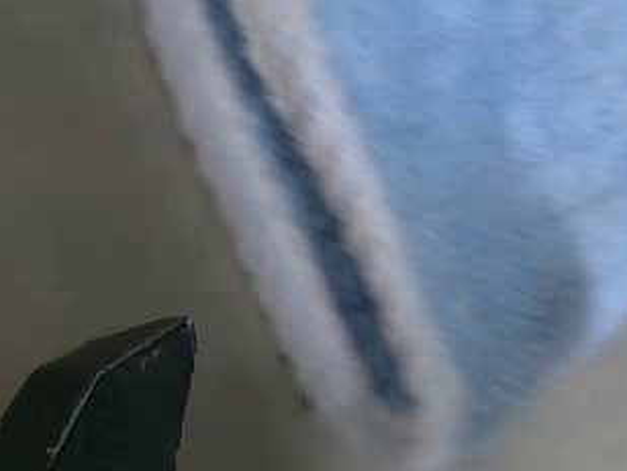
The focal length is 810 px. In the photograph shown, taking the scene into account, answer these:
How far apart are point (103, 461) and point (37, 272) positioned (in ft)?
0.12

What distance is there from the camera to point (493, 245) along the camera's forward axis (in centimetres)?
13.7

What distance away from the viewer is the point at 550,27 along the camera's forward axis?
0.524ft

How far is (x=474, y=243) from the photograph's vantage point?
134 millimetres

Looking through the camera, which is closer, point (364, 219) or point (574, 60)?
point (364, 219)

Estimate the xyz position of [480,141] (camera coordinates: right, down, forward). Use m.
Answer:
(0.029, -0.016, 0.140)

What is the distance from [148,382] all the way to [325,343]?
0.119 feet

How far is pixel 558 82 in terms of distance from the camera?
0.16 meters

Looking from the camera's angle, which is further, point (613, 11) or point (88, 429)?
point (613, 11)

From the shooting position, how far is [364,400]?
12.1cm

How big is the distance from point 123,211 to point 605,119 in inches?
4.07

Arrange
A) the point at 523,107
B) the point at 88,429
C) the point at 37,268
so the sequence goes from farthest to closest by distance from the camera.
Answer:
the point at 523,107, the point at 37,268, the point at 88,429

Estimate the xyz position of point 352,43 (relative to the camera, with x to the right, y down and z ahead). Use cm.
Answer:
(0.6, -3.0, 12.8)

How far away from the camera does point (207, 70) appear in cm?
11.5

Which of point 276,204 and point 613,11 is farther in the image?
point 613,11

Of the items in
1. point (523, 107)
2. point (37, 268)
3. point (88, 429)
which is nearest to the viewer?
point (88, 429)

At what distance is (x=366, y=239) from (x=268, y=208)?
1.4 cm

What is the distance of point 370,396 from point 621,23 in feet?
0.35

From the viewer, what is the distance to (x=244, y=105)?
0.12 m

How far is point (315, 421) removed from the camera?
120mm

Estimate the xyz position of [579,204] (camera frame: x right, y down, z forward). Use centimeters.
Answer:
(5.1, -0.6, 15.1)

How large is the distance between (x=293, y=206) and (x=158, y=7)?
0.03 m

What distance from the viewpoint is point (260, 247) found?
116 mm
